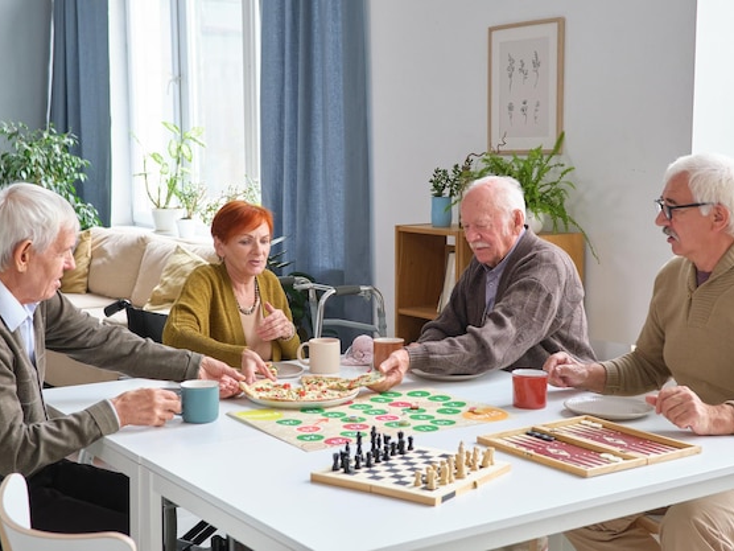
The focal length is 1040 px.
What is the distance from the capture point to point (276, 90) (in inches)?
219

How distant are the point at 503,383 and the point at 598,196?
5.25 feet

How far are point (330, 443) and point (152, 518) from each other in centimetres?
38

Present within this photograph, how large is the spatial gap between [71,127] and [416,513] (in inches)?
260

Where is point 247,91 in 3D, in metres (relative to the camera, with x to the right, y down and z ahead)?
(-0.71, -1.08, 6.15)

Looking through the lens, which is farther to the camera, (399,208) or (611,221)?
(399,208)

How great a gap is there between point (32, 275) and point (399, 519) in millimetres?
1026

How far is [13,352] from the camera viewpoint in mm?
2179

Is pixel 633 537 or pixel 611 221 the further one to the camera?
pixel 611 221

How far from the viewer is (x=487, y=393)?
2.59m

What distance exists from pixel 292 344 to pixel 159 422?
0.97 meters

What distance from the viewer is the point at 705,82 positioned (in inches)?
146

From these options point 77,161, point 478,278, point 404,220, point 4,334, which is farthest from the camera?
point 77,161

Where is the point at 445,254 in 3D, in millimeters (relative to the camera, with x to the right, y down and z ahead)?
(353, -95, 4659)

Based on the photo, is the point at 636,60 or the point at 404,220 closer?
the point at 636,60

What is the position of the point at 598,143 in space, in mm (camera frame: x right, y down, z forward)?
(909, -518, 4065)

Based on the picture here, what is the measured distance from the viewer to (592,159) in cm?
410

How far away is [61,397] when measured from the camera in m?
2.56

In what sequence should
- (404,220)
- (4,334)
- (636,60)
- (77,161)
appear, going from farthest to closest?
(77,161) > (404,220) > (636,60) > (4,334)

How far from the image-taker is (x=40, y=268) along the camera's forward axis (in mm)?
2232

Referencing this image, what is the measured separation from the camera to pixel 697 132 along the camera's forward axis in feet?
12.2

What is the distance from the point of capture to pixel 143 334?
4139 mm

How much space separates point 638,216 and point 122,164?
4.80 meters
